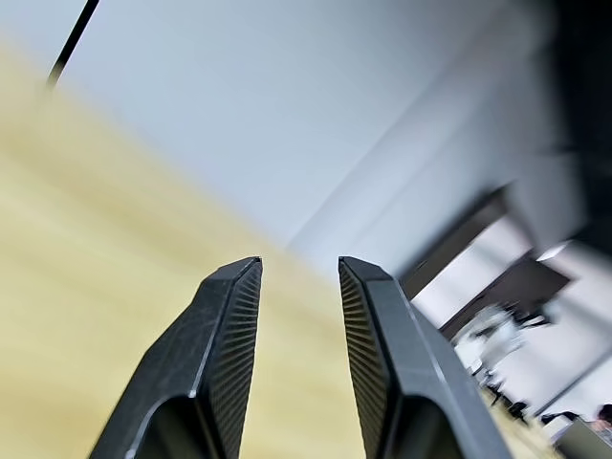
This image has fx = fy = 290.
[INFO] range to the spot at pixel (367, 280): 7.4 cm
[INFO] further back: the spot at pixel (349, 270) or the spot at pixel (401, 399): the spot at pixel (349, 270)
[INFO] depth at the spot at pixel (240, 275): 8.0 cm
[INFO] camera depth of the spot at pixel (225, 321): 6.4 cm
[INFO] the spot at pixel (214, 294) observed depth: 7.0 cm
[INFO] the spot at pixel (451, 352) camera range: 6.1 cm
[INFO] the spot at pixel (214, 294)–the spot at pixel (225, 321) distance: 0.9 cm
